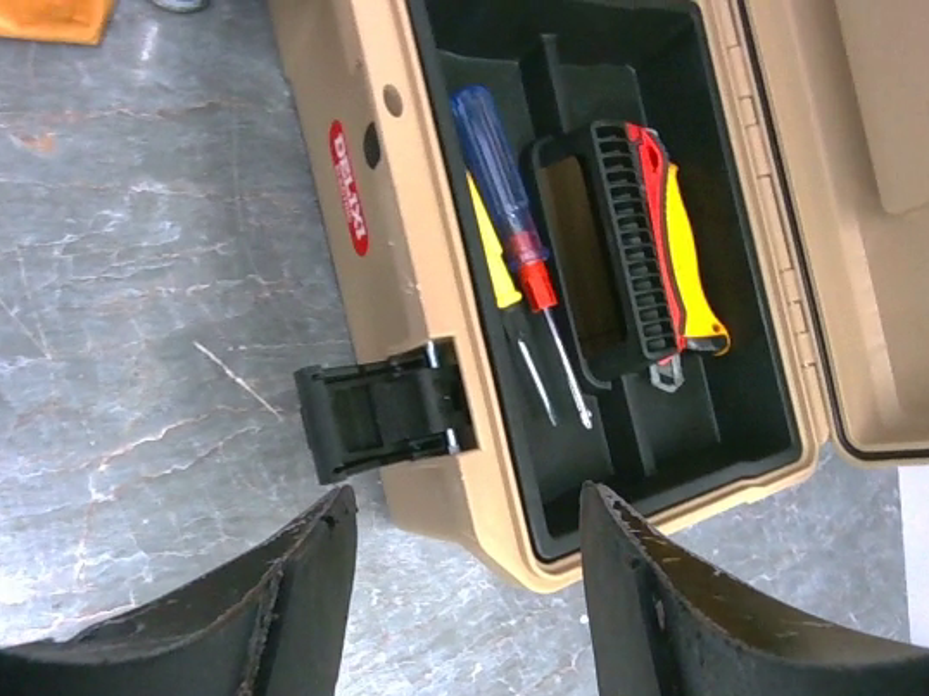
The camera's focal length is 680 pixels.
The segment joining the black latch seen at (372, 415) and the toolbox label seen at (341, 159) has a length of 6.7 inches.
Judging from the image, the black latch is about 2.8 inches long.
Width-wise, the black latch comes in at 1.9 inches.
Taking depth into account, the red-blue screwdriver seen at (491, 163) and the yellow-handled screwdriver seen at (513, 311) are 3.1 inches apart.
